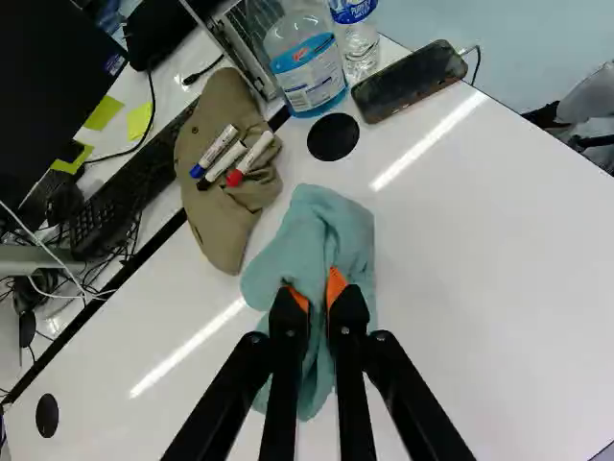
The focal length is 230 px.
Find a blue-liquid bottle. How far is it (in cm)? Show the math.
Position in the image: (297, 48)
Opposite edges: (262, 63), (336, 43)
Size in the image = √((336 − 262)² + (63 − 43)²) = 77 px
True size ≈ 10.4 cm
Distance = focal length × true size / size in the image = 230 × 10.4 / 77 = 31.1 cm
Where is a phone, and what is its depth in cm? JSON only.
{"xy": [436, 66], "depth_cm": 34.6}
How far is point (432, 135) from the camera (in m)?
0.338
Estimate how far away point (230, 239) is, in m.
0.380
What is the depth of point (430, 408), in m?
0.089
